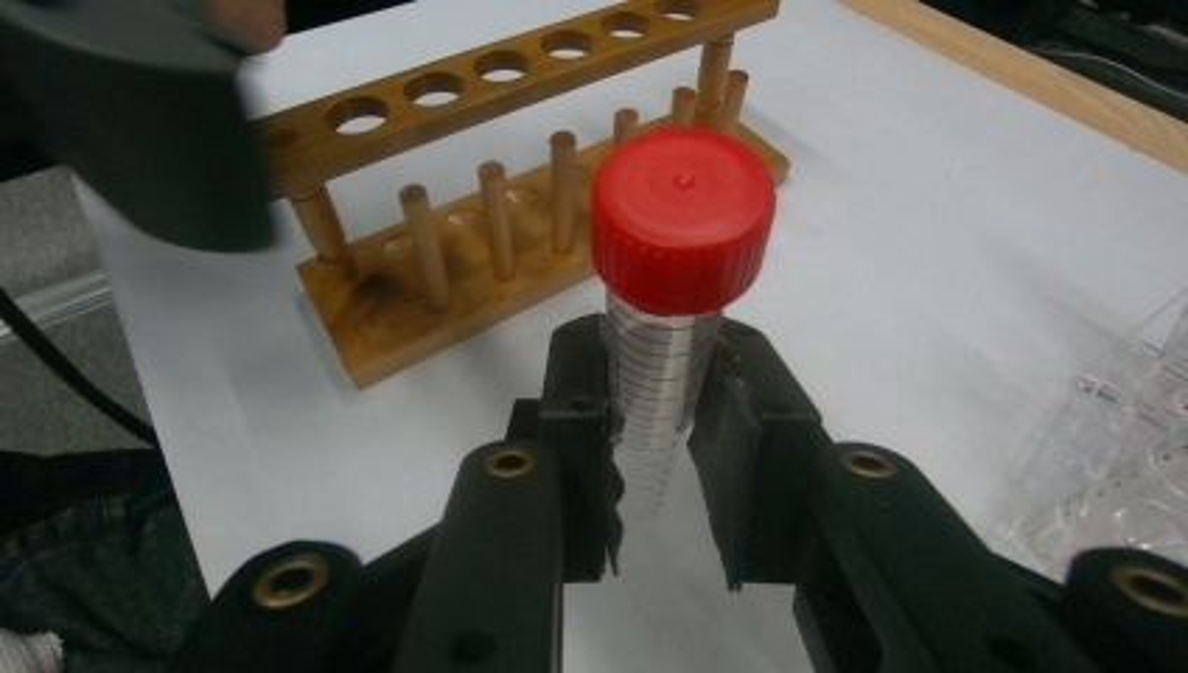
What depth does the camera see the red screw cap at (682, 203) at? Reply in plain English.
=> Measured from the camera, the red screw cap at (682, 203) is 54 millimetres away.
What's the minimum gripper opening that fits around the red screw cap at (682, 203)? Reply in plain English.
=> Edge to edge, the red screw cap at (682, 203) spans 16 millimetres.
